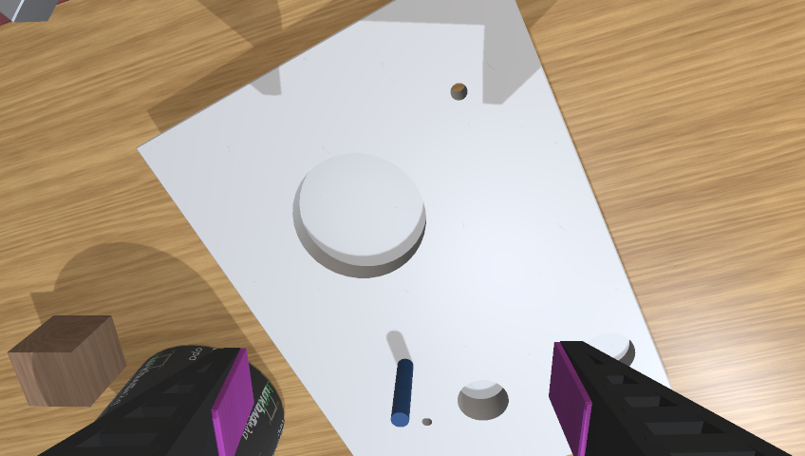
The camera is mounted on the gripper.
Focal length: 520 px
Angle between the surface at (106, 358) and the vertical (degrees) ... 0°
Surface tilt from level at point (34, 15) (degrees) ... 90°
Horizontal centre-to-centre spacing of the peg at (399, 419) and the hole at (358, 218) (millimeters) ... 66 mm
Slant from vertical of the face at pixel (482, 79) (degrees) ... 90°
